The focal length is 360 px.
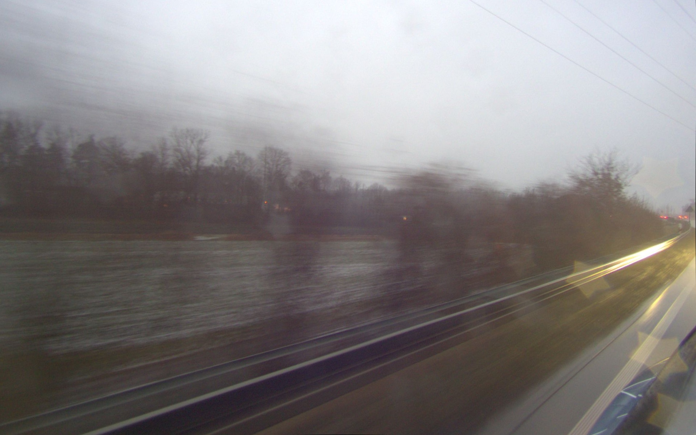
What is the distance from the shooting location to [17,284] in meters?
3.50

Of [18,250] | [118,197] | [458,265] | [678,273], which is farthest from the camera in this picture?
[678,273]

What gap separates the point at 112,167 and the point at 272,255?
2479mm

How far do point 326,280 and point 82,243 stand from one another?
74.8 ft

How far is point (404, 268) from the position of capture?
307 inches

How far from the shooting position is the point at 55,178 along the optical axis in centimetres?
383

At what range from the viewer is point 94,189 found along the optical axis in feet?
14.1

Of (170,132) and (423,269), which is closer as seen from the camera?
(170,132)

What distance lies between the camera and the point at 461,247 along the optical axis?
9.47 metres

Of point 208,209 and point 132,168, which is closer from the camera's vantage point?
point 132,168

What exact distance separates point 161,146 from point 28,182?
136 centimetres

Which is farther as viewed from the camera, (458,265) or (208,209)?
(458,265)

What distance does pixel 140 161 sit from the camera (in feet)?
13.3

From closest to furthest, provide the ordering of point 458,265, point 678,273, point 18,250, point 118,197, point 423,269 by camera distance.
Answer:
1. point 18,250
2. point 118,197
3. point 423,269
4. point 458,265
5. point 678,273

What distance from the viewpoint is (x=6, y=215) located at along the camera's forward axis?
3498 mm

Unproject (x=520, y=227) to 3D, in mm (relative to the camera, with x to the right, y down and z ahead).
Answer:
(5840, 441, 11847)

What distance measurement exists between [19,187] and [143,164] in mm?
1300

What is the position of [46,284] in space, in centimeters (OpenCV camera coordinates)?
(-306, 70, 372)

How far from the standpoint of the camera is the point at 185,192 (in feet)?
15.3

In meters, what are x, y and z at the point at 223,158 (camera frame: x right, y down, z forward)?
(-1.76, -0.78, 5.31)

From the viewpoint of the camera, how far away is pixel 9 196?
11.6 ft

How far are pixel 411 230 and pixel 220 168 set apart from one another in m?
4.66

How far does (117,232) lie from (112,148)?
1018 millimetres
